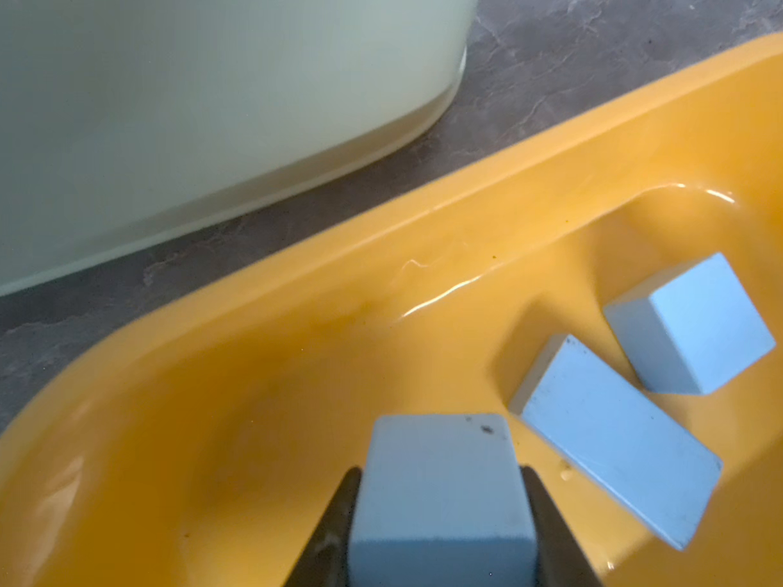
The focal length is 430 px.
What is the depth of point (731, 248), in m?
0.165
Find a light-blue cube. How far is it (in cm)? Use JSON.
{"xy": [688, 327], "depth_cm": 12.5}
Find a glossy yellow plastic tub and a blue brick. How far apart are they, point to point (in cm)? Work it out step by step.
Glossy yellow plastic tub: pixel (145, 495), depth ~ 10.5 cm
Blue brick: pixel (445, 536), depth ~ 6.4 cm
Difference across the image ~ 7.5 cm
Depth difference = 10.5 - 6.4 = 4.1 cm
Total distance = sqrt(difference across the image**2 + depth difference**2) = sqrt(7.5**2 + 4.1**2) = 8.5 cm
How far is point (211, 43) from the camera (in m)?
0.072
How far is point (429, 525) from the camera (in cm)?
6.6
